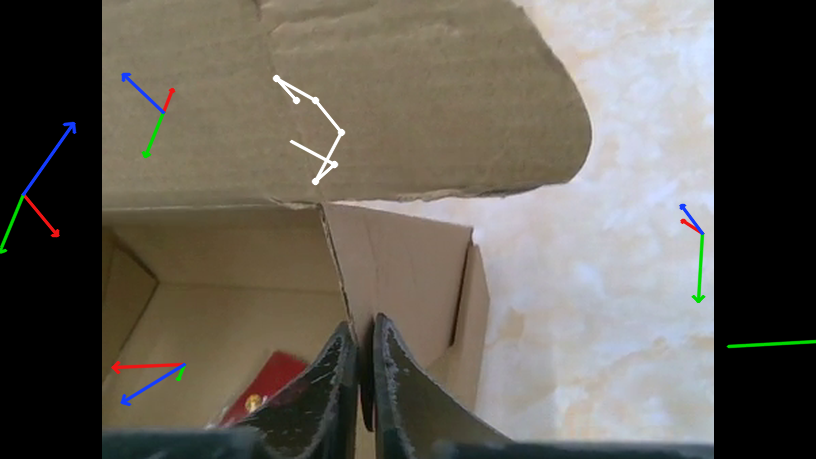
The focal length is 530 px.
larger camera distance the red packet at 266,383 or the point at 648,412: red packet at 266,383
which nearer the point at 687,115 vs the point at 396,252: point at 396,252
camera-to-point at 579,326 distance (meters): 0.302
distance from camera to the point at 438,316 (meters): 0.240
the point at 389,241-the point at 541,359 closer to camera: point at 389,241
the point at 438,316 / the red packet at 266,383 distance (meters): 0.144
